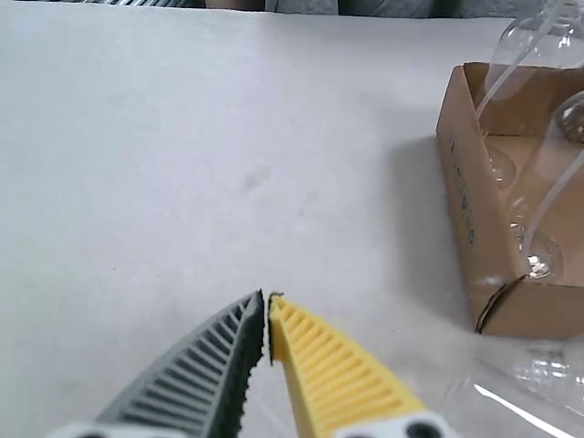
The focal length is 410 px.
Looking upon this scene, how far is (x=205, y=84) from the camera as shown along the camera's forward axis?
41.9 centimetres

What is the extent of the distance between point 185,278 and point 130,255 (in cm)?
4.7

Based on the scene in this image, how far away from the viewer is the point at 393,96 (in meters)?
0.40

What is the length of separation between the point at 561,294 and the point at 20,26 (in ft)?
2.08

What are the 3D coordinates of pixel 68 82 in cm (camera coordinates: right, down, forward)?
(-23.3, -14.4, 43.1)

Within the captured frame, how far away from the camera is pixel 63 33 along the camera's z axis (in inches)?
19.57

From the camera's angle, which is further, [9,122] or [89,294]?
[9,122]

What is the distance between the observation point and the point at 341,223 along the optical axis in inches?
12.12

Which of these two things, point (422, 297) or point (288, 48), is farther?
point (288, 48)

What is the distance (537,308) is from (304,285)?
13.7 centimetres

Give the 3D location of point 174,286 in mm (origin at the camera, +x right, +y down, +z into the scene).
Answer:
(-79, 44, 275)

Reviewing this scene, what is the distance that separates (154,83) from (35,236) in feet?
0.65

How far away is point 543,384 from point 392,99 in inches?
10.59

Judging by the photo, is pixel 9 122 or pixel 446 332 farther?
pixel 9 122

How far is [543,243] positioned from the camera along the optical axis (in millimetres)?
298

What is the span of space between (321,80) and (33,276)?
1.004 ft

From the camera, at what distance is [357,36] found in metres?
0.47

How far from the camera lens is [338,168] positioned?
342mm

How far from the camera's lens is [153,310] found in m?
0.27

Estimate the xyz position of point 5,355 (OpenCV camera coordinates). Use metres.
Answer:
(-0.173, 0.081, 0.247)

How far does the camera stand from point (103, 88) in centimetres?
42.2
